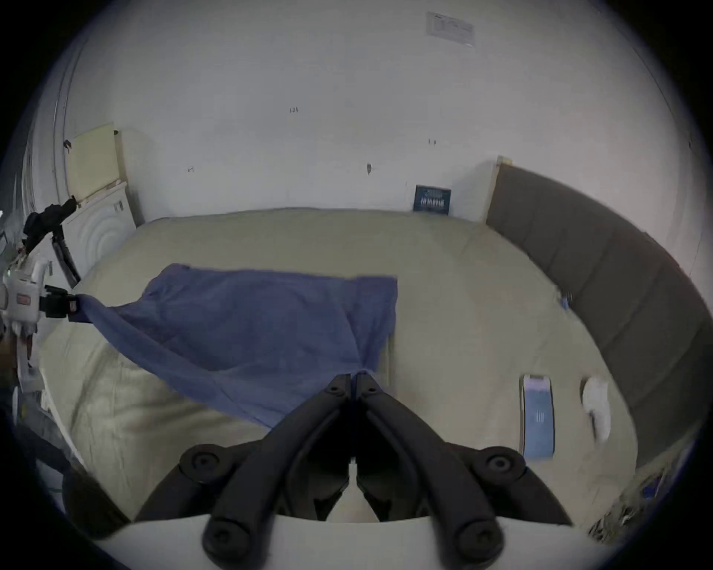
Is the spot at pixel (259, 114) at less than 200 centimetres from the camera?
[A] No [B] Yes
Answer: [B]
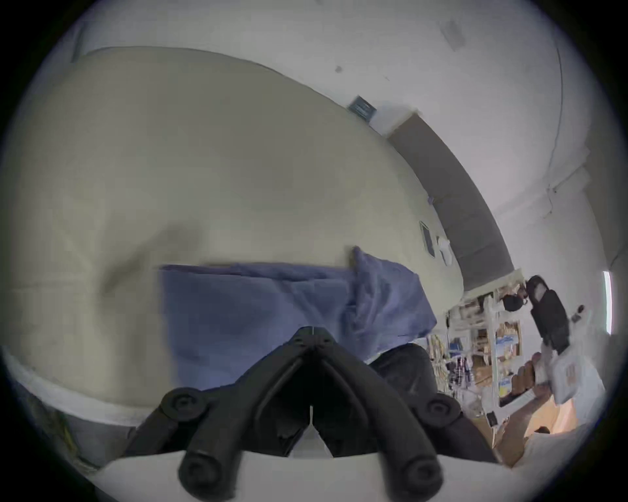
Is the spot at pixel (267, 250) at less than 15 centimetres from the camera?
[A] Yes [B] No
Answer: [B]
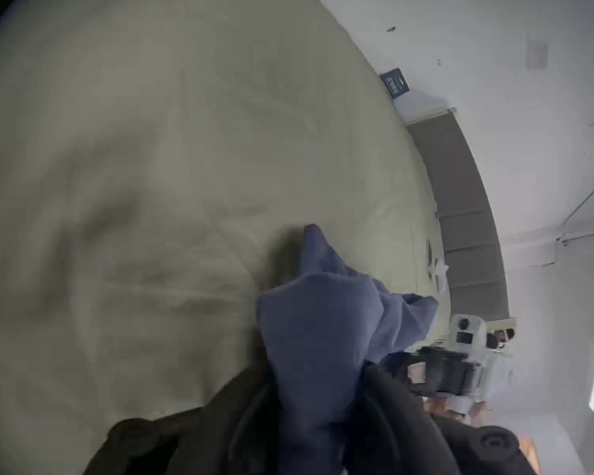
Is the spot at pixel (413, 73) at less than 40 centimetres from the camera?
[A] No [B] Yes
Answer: [A]
